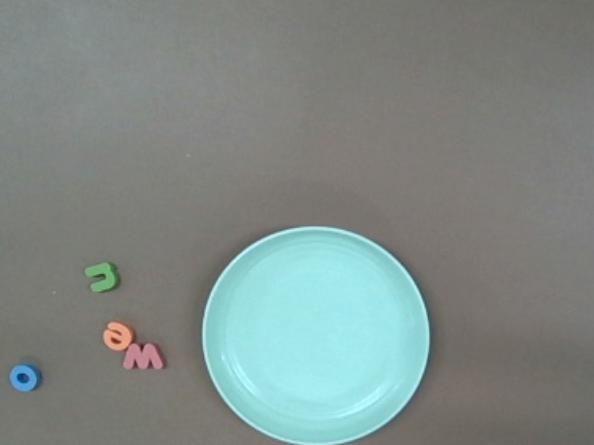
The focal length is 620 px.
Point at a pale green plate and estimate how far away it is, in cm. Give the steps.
Pixel: (316, 336)
Endpoints: (201, 336), (430, 336)
Size in pixels = 430 - 201 = 229 px
True size ~ 20.0 cm
Distance from the camera = focal length * true size / size in pixels = 620 * 20.0 / 229 = 54.1 cm
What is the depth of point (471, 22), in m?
0.508
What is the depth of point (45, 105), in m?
0.521
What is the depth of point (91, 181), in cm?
53.4
